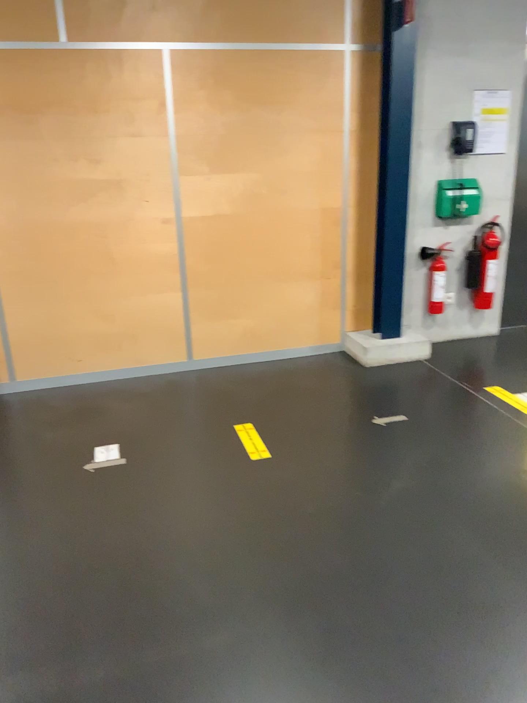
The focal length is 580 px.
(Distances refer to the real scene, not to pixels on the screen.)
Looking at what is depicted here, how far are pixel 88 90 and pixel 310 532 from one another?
277 centimetres

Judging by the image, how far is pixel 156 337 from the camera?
13.1 feet

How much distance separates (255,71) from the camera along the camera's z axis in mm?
3629

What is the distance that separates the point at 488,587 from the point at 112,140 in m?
3.08

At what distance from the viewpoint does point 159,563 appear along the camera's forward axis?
86.4 inches

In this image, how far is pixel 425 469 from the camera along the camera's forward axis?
277 cm

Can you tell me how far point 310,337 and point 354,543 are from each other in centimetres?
218

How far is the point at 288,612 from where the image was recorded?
1940 millimetres

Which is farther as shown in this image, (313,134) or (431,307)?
(431,307)

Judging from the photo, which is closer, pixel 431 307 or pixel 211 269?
pixel 211 269

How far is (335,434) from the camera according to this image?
315cm

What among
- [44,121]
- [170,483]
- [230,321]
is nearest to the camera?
[170,483]

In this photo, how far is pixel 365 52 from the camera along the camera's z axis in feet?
12.4

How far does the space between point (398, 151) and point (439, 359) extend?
56.9 inches

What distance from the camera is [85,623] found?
1.92m

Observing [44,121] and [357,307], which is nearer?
[44,121]

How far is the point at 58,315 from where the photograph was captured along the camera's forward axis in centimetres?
377

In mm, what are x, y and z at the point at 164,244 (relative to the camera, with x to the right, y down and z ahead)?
(-639, -649, 3811)

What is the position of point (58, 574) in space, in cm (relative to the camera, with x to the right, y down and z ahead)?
(-76, 85, 215)

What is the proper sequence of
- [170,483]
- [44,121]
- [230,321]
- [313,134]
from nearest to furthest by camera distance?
[170,483]
[44,121]
[313,134]
[230,321]

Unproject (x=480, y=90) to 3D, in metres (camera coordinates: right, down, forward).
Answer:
(1.48, -1.72, 3.97)

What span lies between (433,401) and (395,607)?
174cm

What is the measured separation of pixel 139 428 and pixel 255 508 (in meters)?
1.03
